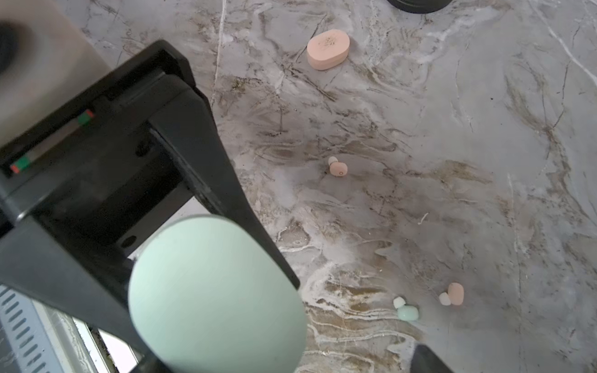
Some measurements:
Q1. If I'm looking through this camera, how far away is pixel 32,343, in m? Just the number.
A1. 0.333

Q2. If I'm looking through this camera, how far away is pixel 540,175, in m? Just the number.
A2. 0.374

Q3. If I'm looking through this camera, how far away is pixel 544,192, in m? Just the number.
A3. 0.368

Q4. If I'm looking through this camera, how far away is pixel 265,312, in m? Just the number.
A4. 0.094

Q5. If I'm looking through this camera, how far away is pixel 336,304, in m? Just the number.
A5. 0.338

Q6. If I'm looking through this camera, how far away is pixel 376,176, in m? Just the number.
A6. 0.380

